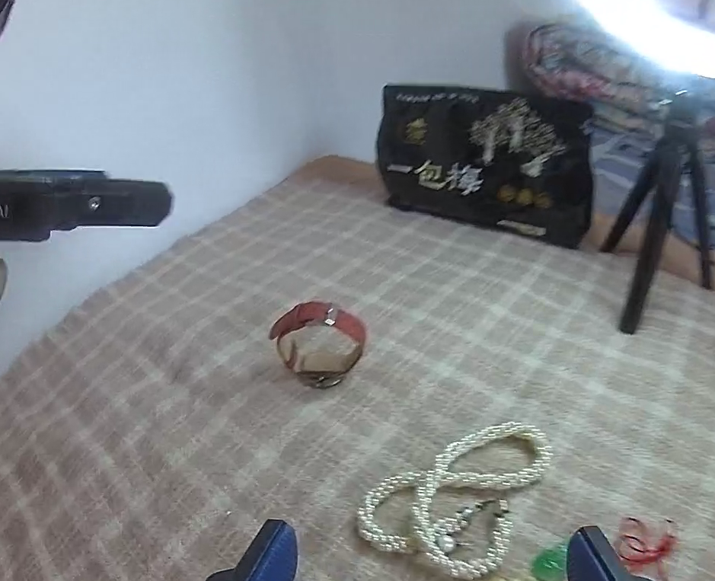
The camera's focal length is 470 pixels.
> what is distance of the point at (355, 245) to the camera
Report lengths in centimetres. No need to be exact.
47
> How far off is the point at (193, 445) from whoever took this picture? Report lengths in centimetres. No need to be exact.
28
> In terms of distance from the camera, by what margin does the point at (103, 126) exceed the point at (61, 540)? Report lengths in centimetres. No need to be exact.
22
